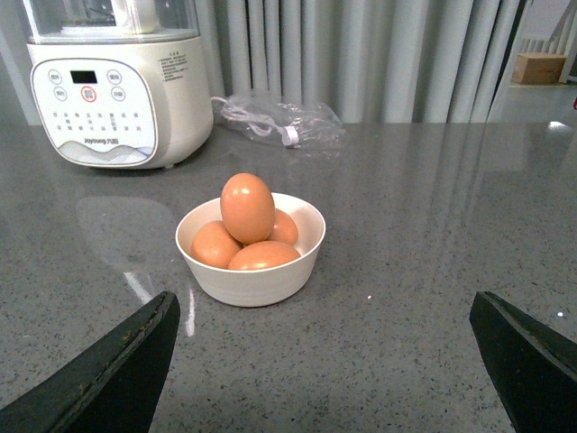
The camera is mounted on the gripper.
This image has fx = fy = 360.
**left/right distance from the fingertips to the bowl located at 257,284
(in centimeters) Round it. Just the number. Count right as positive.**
-3

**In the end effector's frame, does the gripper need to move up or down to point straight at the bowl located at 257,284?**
down

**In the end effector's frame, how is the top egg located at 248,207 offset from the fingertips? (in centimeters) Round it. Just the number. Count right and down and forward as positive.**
(-4, 5, 16)

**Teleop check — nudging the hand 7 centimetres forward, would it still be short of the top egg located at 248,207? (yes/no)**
Yes

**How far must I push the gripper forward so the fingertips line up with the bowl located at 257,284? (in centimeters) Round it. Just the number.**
11

